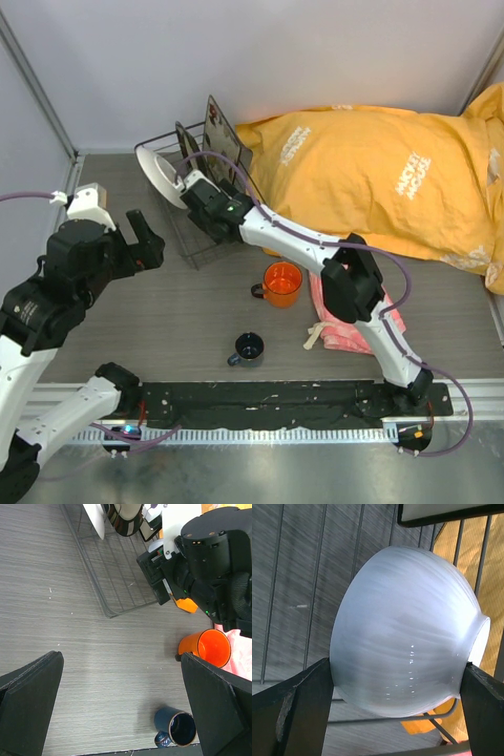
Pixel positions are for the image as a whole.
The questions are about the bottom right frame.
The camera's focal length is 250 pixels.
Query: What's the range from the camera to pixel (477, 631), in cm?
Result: 12.9 cm
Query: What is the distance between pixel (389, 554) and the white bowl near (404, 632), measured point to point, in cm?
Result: 5.0 cm
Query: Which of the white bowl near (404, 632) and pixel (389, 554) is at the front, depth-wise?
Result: the white bowl near (404, 632)
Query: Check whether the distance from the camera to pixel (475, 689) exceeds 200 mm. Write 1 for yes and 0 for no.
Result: 0
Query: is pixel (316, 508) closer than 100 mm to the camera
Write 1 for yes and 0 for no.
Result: 0
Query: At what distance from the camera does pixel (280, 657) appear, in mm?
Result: 223 mm
